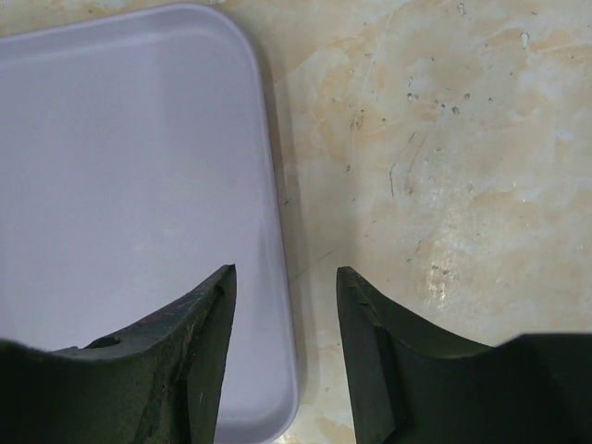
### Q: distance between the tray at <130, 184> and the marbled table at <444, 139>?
The marbled table at <444, 139> lies at a distance from the tray at <130, 184> of about 6.2 in.

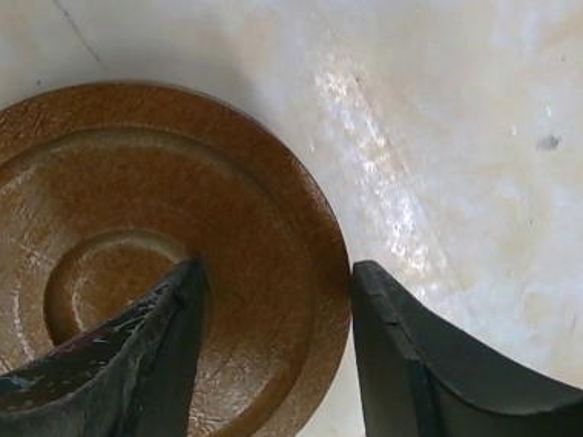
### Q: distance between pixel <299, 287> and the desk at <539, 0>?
The desk at <539, 0> lies at a distance from pixel <299, 287> of about 3.8 in.

